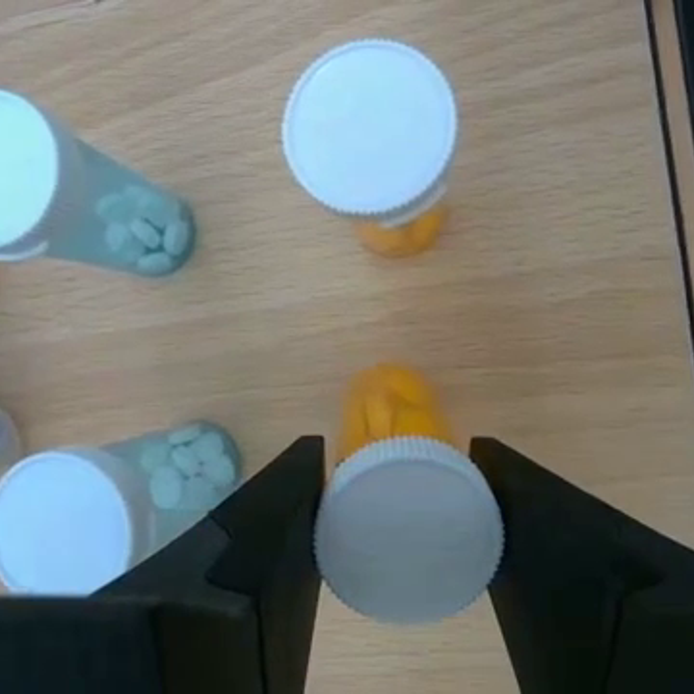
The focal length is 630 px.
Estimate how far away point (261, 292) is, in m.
0.15
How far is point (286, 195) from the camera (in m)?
0.15
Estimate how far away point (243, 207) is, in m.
0.15
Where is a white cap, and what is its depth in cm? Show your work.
Location: (409, 540)
Endpoints: (408, 438), (408, 621)
Apparent size = 621 − 438 = 183 px
True size ≈ 2.4 cm
Distance = focal length × true size ÷ apparent size = 630 × 2.4 ÷ 183 = 8.3 cm
